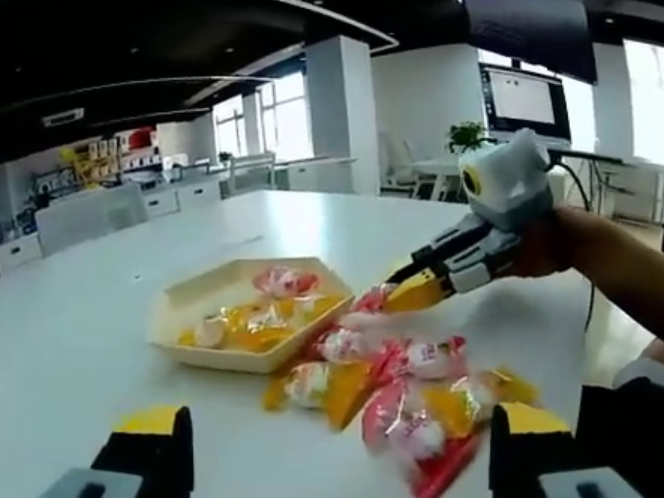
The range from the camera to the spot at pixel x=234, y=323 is 0.27 meters.
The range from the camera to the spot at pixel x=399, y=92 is 4.60 meters.
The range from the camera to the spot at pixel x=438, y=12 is 3.18 meters.
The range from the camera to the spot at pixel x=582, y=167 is 3.13 meters.
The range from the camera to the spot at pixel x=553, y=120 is 0.77 meters.
